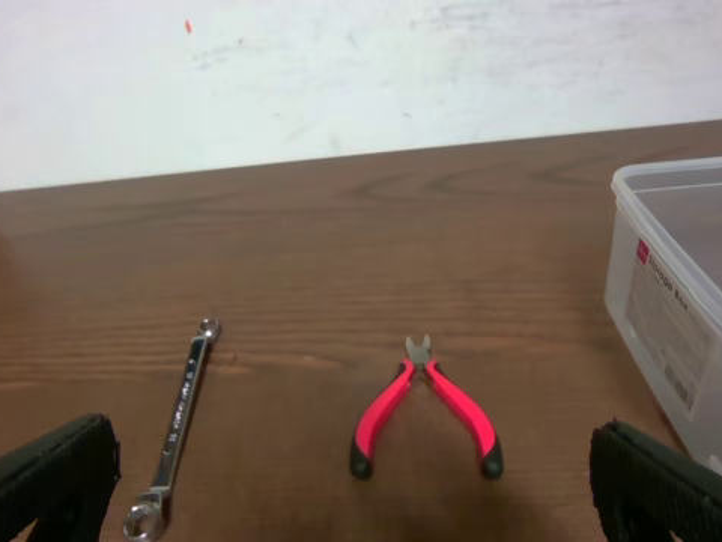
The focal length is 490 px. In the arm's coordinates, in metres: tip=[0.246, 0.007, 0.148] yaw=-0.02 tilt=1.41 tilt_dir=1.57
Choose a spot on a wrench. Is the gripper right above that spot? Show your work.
Wrench: at (146, 520)
Where the gripper would land: below the image
Gap right in the image ≈ -0.125 m
Gap up in the image ≈ 0.071 m
Image right, in the arm's axes = (cos(yaw), sin(yaw)) = (cos(-0.02), sin(-0.02)) = (1.000, -0.020)
Image up, in the arm's axes = (-sin(yaw), cos(yaw)) = (0.020, 1.000)
Move = gap right × image right + gap up × image up = -0.125 × (1.000, -0.020) + 0.071 × (0.020, 1.000) = (-0.124, 0.073) m
New position = tip + move = (0.246, 0.007) + (-0.124, 0.073) = (0.122, 0.080) m
Length of the move = √((-0.124)² + 0.073²) = 0.144 m
Lined up (within 0.02 m)? 0.144 ≥ 0.02, so no
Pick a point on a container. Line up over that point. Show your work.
Container: at (721, 258)
Where the gripper would land: below the image
Gap right in the image ≈ 0.240 m
Gap up in the image ≈ 0.223 m
Image right, in the arm's axes = (cos(yaw), sin(yaw)) = (cos(-0.02), sin(-0.02)) = (1.000, -0.020)
Image up, in the arm's axes = (-sin(yaw), cos(yaw)) = (0.020, 1.000)
Move = gap right × image right + gap up × image up = 0.240 × (1.000, -0.020) + 0.223 × (0.020, 1.000) = (0.244, 0.218) m
New position = tip + move = (0.246, 0.007) + (0.244, 0.218) = (0.490, 0.225) m
Length of the move = √(0.244² + 0.218²) = 0.327 m
Already lined up (within 0.02 m)? 0.327 ≥ 0.02, so no
